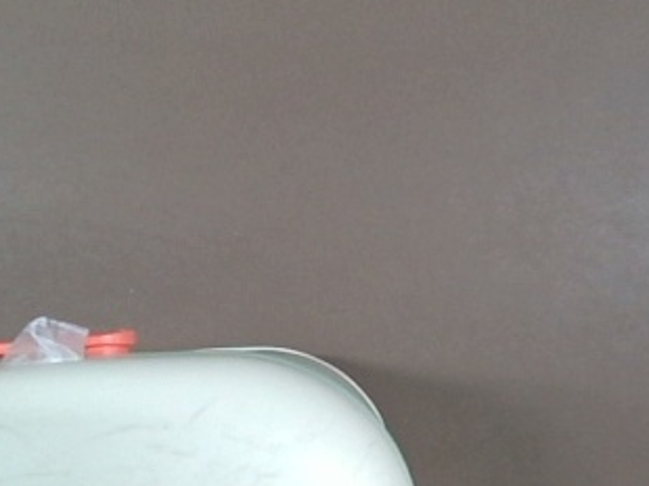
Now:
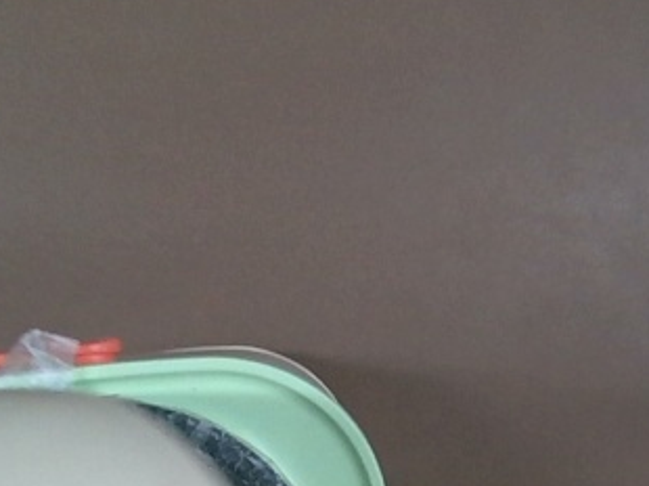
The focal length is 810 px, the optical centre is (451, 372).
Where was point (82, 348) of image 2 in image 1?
[93, 338]
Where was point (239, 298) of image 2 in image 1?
[278, 296]
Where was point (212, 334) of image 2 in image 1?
[248, 333]
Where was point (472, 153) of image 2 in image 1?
[531, 148]
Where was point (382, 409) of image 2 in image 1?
[425, 420]
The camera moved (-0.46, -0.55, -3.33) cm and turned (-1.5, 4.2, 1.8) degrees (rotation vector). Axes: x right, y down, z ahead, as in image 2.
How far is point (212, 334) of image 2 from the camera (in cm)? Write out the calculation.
Same point in image 1: (248, 333)
Lens distortion: small
Corrected for the turn = (248, 333) rotated by (1.5, -4.2, -1.8) degrees = (182, 318)
Parallax in x = 182 − 212 = -30 px
Pixels from centre = 182 − 451 = -269 px
Depth = (focal length × move right − pixels from centre × move ahead) / parallax = (810 × (-0.46) − (-269) × (-3.33)) / (-30) = (-372.6 − 895.77) / (-30) = -1268.37 / (-30) = 42.3 cm
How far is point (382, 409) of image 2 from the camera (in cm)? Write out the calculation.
Same point in image 1: (425, 420)
Lens distortion: small
Corrected for the turn = (425, 420) rotated by (1.5, -4.2, -1.8) degrees = (367, 401)
Parallax in x = 367 − 382 = -15 px
Pixels from centre = 367 − 451 = -84 px
Depth = (focal length × move right − pixels from centre × move ahead) / parallax = (810 × (-0.46) − (-84) × (-3.33)) / (-15) = (-372.6 − 279.72) / (-15) = -652.32 / (-15) = 43.5 cm
